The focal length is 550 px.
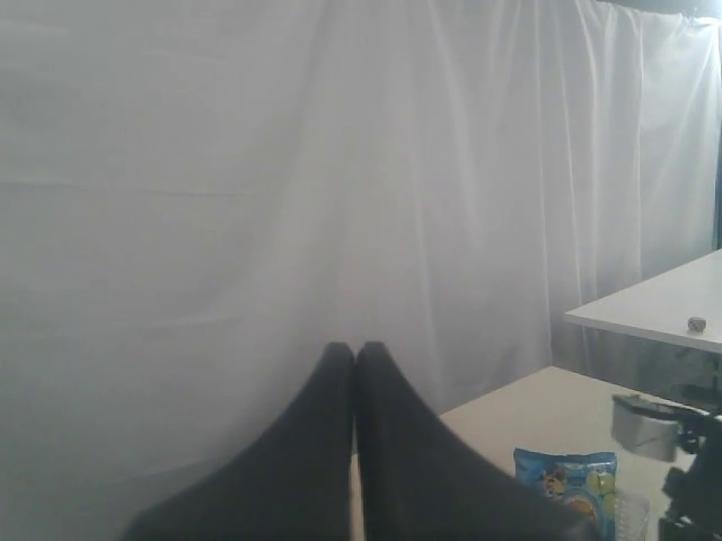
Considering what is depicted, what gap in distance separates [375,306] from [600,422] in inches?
18.12

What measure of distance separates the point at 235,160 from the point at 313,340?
370 mm

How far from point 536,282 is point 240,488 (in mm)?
1465

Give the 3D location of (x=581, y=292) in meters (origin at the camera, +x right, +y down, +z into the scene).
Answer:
(0.633, 0.134, 1.589)

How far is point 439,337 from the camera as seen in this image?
1.252 m

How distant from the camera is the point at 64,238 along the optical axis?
0.826 meters

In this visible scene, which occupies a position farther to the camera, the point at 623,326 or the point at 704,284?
the point at 704,284

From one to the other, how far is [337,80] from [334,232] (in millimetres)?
289

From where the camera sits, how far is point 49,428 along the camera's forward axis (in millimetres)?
835

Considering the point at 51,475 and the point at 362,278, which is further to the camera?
the point at 362,278

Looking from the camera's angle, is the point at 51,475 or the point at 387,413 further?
the point at 51,475

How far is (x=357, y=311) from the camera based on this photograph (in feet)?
3.662

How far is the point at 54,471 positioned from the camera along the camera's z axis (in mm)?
845

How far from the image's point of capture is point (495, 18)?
1.296 m

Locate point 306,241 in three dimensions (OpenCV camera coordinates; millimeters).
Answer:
(-99, -7, 1039)

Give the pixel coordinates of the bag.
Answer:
(570, 479)

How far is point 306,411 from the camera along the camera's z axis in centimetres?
8.5

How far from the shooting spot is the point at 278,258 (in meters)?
1.012
